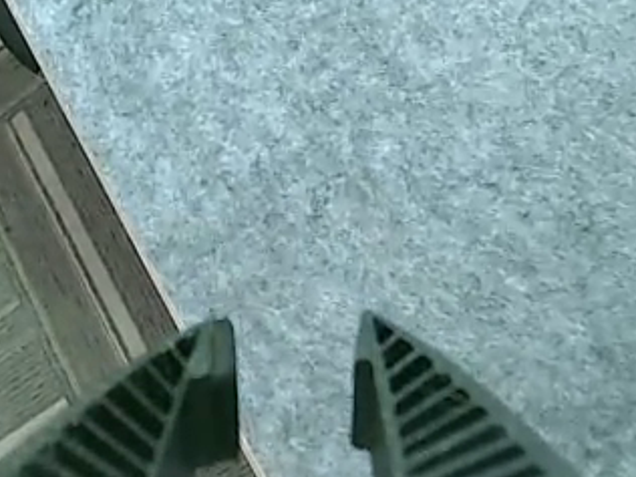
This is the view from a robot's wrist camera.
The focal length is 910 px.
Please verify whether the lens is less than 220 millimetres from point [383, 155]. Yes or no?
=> no
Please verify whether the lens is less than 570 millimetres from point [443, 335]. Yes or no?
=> yes
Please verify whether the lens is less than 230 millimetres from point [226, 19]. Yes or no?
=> no
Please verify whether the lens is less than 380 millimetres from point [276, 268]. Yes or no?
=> yes
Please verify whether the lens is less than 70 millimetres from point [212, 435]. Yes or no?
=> no
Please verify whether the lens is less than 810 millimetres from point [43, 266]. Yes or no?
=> no
